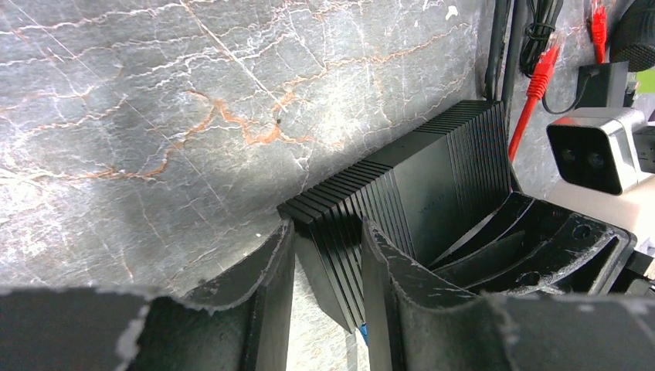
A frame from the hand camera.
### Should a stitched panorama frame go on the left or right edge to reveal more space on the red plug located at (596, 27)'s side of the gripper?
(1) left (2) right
(2)

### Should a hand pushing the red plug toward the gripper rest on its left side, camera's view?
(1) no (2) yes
(1)

